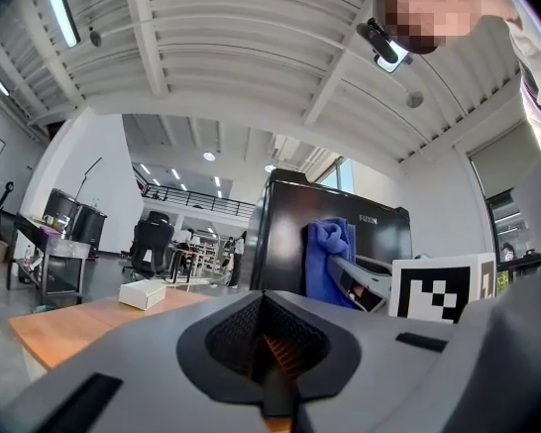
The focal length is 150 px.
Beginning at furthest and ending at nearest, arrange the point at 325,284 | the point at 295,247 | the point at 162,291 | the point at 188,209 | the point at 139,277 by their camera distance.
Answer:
1. the point at 188,209
2. the point at 139,277
3. the point at 162,291
4. the point at 295,247
5. the point at 325,284

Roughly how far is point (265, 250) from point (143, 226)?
213.4 cm

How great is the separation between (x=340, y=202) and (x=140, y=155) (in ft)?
22.599

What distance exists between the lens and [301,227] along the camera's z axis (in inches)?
9.78

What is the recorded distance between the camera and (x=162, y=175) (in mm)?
5089

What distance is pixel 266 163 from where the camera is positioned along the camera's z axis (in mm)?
5727

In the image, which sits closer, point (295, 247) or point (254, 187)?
point (295, 247)

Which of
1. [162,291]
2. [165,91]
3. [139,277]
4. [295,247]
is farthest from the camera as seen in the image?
[139,277]

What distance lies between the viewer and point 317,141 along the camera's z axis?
1.818 metres

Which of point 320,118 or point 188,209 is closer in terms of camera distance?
point 320,118

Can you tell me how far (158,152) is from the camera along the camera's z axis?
455.3cm

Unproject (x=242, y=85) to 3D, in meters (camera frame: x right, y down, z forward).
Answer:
(-0.311, -1.546, 1.416)

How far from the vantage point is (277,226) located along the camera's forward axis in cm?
24.1

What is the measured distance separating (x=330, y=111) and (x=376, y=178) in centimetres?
184.0

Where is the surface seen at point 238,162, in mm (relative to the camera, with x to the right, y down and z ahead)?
(-1228, -2114, 5505)

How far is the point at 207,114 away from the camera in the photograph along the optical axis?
60.61 inches

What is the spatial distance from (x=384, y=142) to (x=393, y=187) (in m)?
0.864

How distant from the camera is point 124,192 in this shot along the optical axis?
3.154 m

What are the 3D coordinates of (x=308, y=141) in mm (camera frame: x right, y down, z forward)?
(510, -994, 1841)

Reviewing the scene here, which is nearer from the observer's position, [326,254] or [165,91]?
[326,254]

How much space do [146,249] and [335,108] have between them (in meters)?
3.002

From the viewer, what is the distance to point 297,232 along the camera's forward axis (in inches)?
9.63

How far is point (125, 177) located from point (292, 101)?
4.565 metres
